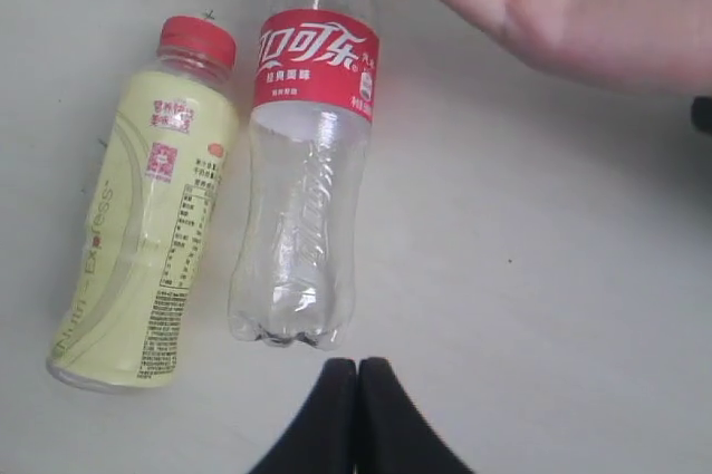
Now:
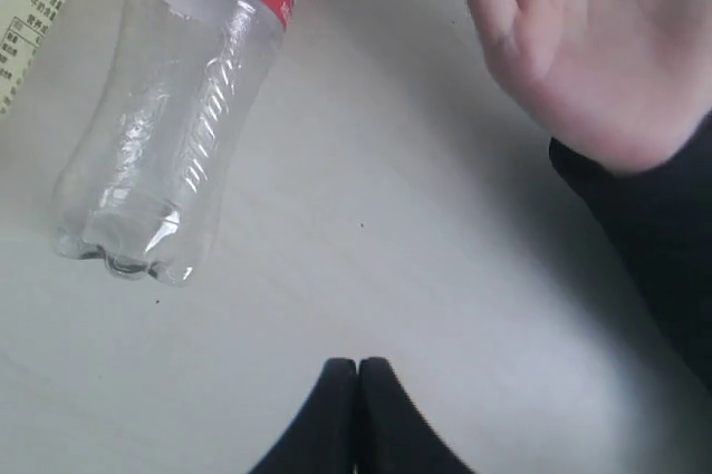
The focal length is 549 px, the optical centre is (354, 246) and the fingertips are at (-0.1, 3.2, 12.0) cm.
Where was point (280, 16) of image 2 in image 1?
[355, 109]
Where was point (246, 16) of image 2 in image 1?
[330, 123]
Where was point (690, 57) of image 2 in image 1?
out of view
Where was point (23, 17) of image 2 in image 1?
[192, 182]
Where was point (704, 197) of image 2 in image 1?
out of view
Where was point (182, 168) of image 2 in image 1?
[307, 251]
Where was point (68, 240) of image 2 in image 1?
[247, 328]
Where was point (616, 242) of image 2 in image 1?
out of view
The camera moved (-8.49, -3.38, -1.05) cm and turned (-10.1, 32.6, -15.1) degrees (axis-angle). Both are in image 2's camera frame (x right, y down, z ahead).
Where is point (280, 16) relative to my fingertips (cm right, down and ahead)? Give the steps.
Same point in image 1: (355, 109)
Lens distortion: small
Corrected for the turn = (355, 109) rotated by (10.1, -32.6, 15.1) degrees = (60, -76)
Shift in x = 60 − 280 = -220 px
Pixels from centre = 60 − 354 = -294 px
Depth = (focal length × move right − pixels from centre × move ahead) / shift = (549 × (-8.49) − (-294) × (-1.05)) / (-220) = (-4661.01 − 308.7) / (-220) = -4969.71 / (-220) = 22.6 cm
Right of the camera = (x − centre x) × depth / focal length = (280 − 354) × 22.6 / 549 = -3.0 cm
Down from the camera = (y − centre y) × depth / focal length = (16 − 246) × 22.6 / 549 = -9.5 cm
From the fingertips = (right, down, depth) − fingertips = (-3.0, -9.5, 22.6) − (-0.1, 3.2, 12.0) = (-2.9, -12.7, 10.6) cm
If I closed now, would that point be between the fingertips? no
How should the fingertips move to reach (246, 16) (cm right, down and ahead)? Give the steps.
Same point in image 1: (330, 123)
Lens distortion: small
Corrected for the turn = (330, 123) rotated by (10.1, -32.6, 15.1) degrees = (20, -75)
Shift in x = 20 − 246 = -226 px
Pixels from centre = 20 − 354 = -334 px
Depth = (focal length × move right − pixels from centre × move ahead) / shift = (549 × (-8.49) − (-334) × (-1.05)) / (-226) = (-4661.01 − 350.7) / (-226) = -5011.71 / (-226) = 22.2 cm
Right of the camera = (x − centre x) × depth / focal length = (246 − 354) × 22.2 / 549 = -4.4 cm
Down from the camera = (y − centre y) × depth / focal length = (16 − 246) × 22.2 / 549 = -9.3 cm
From the fingertips = (right, down, depth) − fingertips = (-4.4, -9.3, 22.2) − (-0.1, 3.2, 12.0) = (-4.3, -12.5, 10.2) cm
If I closed now, would that point be between the fingertips? no
